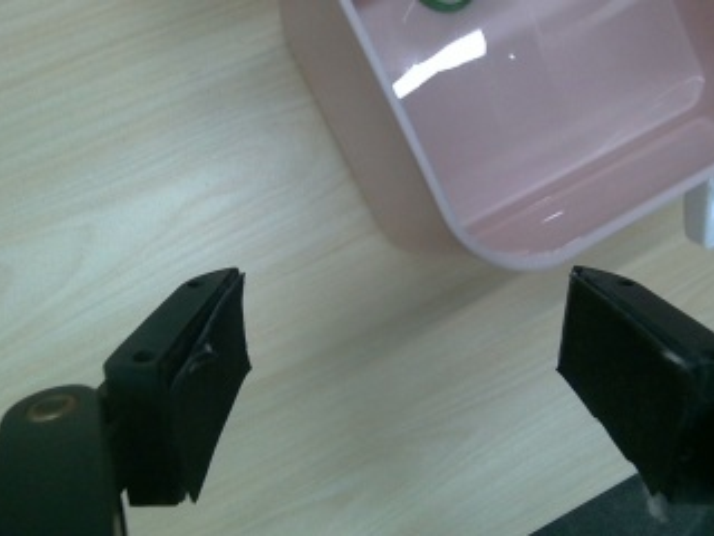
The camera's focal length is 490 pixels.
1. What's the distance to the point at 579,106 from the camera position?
Around 0.264 meters
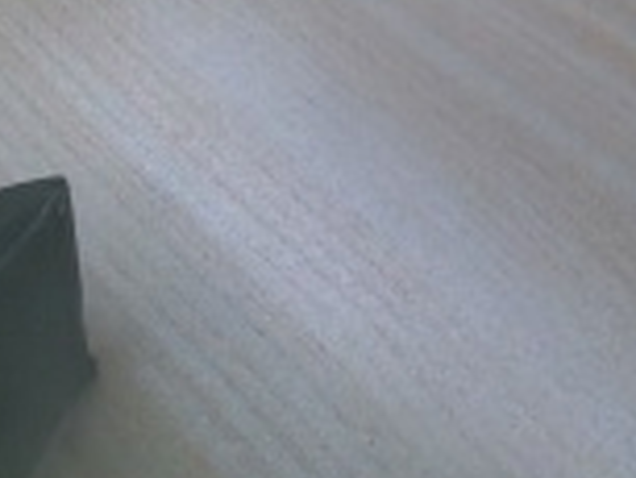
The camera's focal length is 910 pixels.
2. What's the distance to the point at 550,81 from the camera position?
Around 0.144 meters
